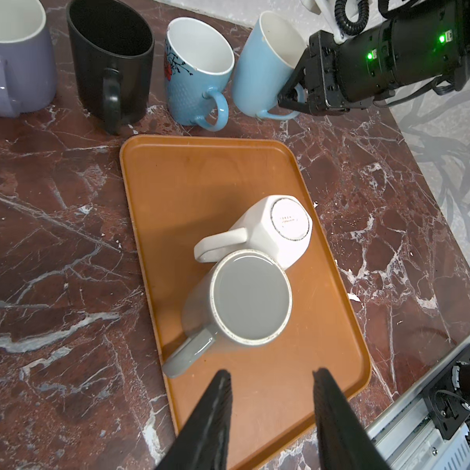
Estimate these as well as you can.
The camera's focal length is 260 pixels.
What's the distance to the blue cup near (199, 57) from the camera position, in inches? 14.0 inches
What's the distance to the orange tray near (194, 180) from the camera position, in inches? 14.4 inches
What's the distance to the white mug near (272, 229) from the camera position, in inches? 10.3 inches
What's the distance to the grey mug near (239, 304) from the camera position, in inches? 8.4 inches
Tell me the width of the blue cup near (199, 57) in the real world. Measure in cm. 7.8 centimetres
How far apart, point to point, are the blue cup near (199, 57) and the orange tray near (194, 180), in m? 0.154 metres
